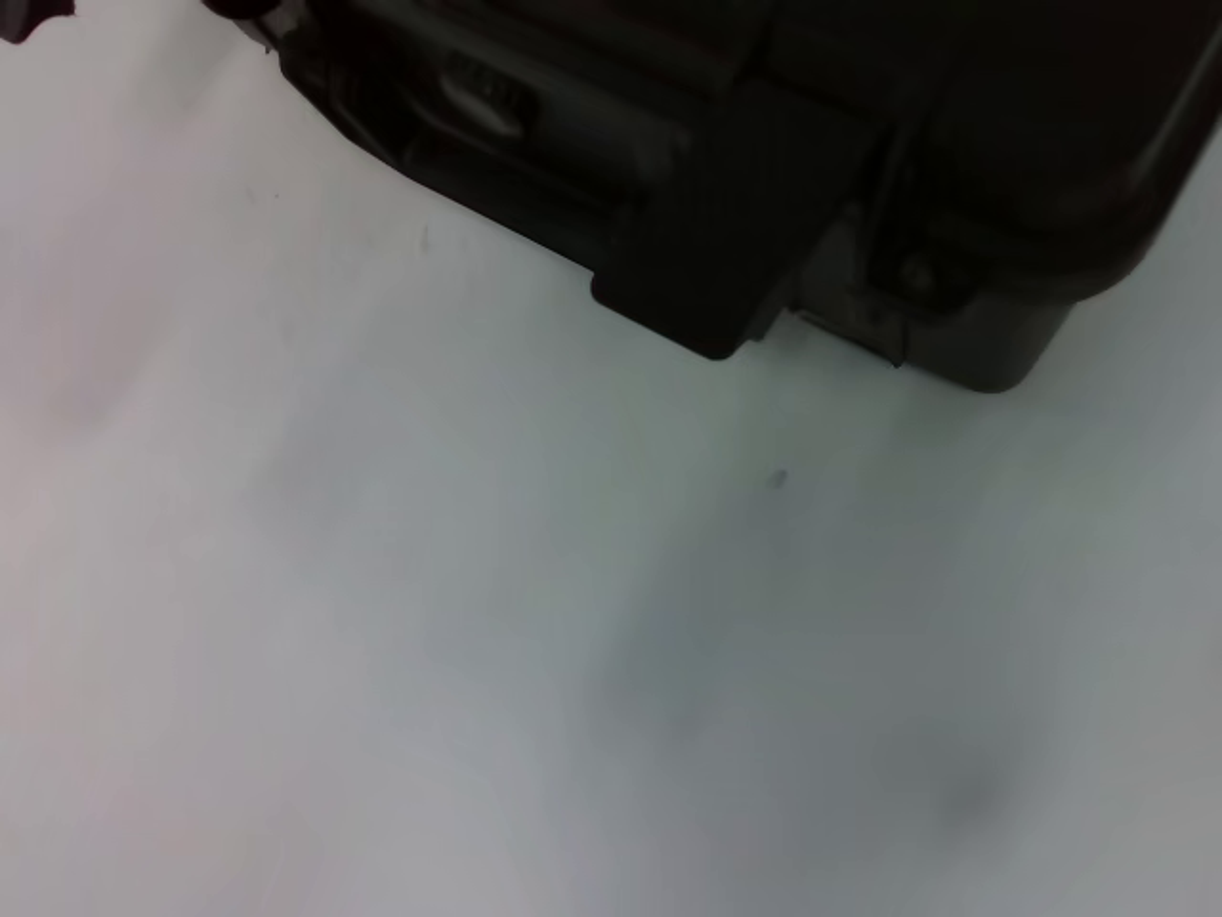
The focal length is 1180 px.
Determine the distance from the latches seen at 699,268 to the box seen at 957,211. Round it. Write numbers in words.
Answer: five centimetres
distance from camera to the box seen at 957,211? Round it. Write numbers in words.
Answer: nineteen centimetres
